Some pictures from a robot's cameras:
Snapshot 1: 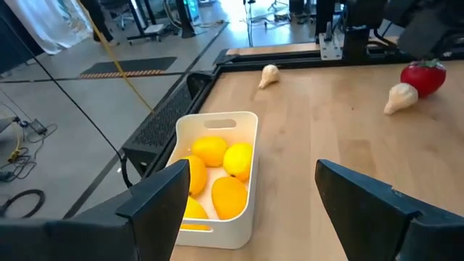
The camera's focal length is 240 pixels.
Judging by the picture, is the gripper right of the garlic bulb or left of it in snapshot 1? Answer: left
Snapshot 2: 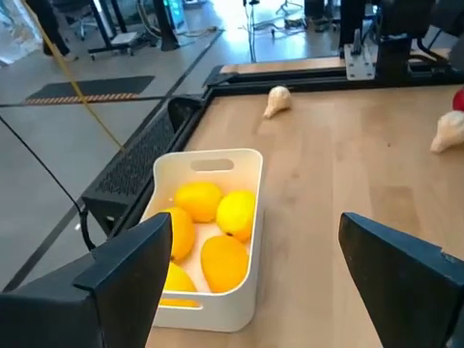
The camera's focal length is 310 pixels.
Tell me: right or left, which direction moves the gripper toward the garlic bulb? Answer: right
